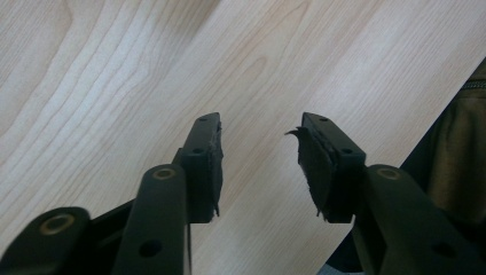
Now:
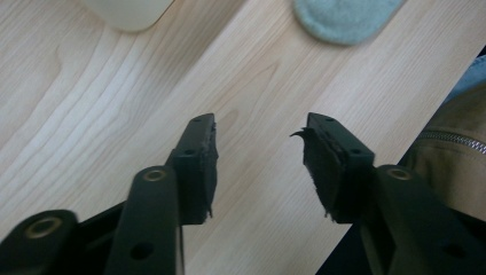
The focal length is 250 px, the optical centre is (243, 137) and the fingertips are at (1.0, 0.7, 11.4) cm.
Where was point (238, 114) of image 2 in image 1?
[267, 59]
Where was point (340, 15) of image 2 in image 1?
out of view
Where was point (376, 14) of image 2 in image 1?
out of view
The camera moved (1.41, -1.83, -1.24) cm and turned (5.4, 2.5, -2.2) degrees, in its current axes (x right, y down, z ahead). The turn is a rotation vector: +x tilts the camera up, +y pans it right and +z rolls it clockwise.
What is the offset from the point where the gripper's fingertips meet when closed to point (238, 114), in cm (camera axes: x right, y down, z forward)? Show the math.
Match in image 1: (267, 59)
Lens distortion: small
Without the rotation = (267, 59) rotated by (-5.4, -2.5, 2.2) degrees = (258, 85)
Parallax in y = 85 - 114 = -29 px
Pixels from centre = 85 - 137 = -52 px
Depth = (focal length * move down - pixels from centre * move ahead) / parallax = (250 * (-1.83) - (-52) * (-1.24)) / (-29) = (-457.5 - 64.48) / (-29) = -521.98 / (-29) = 18.0 cm
Right of the camera = (x - centre x) * depth / focal length = (238 - 243) * 18.0 / 250 = -0.4 cm
Down from the camera = (y - centre y) * depth / focal length = (114 - 137) * 18.0 / 250 = -1.7 cm
From the fingertips = (right, down, depth) - fingertips = (-0.4, -1.7, 18.0) - (1.0, 0.7, 11.4) = (-1.4, -2.4, 6.6) cm
Would the fingertips close on that exact spot? no
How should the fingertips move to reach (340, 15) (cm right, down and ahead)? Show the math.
Match in image 1: out of view, so can't triangulate
Depth: about 18.5 cm
Right of the camera: about 7.3 cm
Down from the camera: about -9.2 cm
From the fingertips = (right, down, depth) - fingertips = (7.3, -9.2, 18.5) - (1.0, 0.7, 11.4) = (6.3, -9.9, 7.1) cm
Would the fingertips close on that exact spot? no
